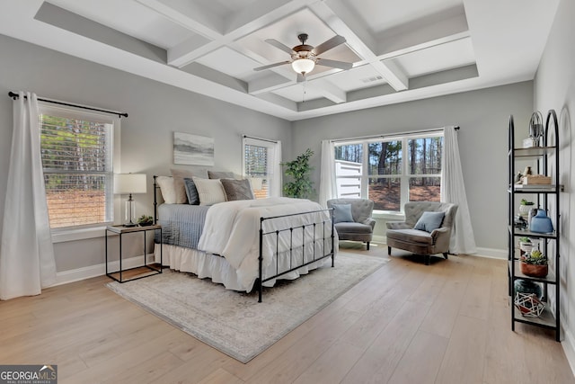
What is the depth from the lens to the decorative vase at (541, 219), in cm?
229.5
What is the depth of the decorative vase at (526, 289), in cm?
246.1
